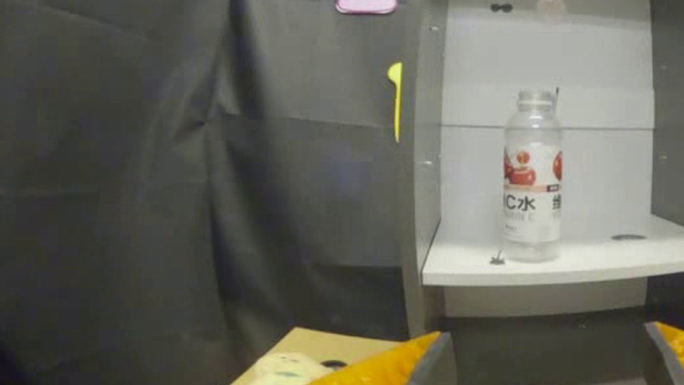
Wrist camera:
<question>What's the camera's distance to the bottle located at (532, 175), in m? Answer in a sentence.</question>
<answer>Along the camera's viewing axis, the bottle located at (532, 175) is 0.380 m out.</answer>
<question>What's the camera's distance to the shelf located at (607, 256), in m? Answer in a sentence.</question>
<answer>Along the camera's viewing axis, the shelf located at (607, 256) is 0.374 m out.</answer>
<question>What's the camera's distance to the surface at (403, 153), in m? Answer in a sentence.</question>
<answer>Along the camera's viewing axis, the surface at (403, 153) is 0.371 m out.</answer>
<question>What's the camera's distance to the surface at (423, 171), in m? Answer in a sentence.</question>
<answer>Along the camera's viewing axis, the surface at (423, 171) is 0.427 m out.</answer>
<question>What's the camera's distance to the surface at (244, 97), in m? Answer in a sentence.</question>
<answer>Along the camera's viewing axis, the surface at (244, 97) is 1.042 m out.</answer>
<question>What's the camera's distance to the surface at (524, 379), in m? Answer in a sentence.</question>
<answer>Along the camera's viewing axis, the surface at (524, 379) is 0.463 m out.</answer>
